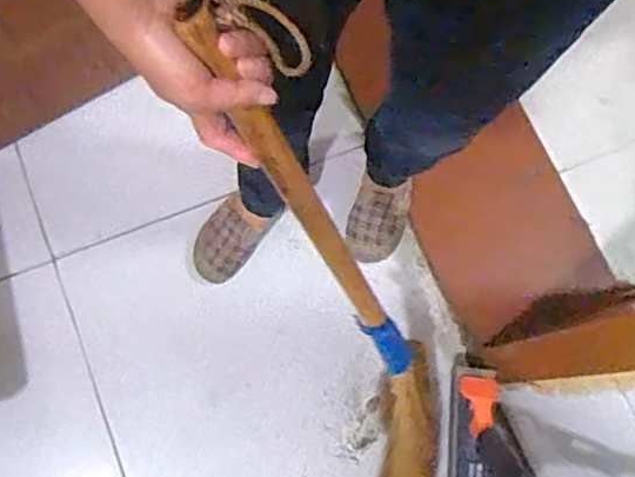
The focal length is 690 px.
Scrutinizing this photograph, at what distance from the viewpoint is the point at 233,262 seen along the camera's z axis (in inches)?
45.55

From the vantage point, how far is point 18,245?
46.47 inches

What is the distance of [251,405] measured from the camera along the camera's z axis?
45.66 inches

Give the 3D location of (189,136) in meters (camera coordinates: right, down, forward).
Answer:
(-0.232, -0.184, 1.224)

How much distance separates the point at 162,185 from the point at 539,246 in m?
0.71

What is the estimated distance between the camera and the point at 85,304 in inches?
45.07

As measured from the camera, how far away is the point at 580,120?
4.666 ft

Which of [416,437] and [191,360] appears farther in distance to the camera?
[191,360]

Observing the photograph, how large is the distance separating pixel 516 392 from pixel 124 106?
81.6cm

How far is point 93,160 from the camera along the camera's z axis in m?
1.21

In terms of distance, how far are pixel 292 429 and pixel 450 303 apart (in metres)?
0.36

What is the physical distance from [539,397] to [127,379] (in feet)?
2.08

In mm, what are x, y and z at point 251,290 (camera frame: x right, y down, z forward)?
(-119, 90, 1199)

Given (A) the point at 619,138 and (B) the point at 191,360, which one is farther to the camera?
(A) the point at 619,138

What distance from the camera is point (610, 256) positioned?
134.3 centimetres

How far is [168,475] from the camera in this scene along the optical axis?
110.5 centimetres

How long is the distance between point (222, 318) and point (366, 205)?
312 mm

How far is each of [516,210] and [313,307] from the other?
45.0 cm

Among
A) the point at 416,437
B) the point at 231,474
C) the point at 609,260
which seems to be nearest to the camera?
the point at 416,437

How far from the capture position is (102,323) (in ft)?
3.74

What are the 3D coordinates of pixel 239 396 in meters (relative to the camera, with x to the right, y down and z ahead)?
(-0.135, 0.265, 1.159)

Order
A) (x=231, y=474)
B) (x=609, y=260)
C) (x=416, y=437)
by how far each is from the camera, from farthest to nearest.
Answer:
(x=609, y=260) > (x=231, y=474) > (x=416, y=437)
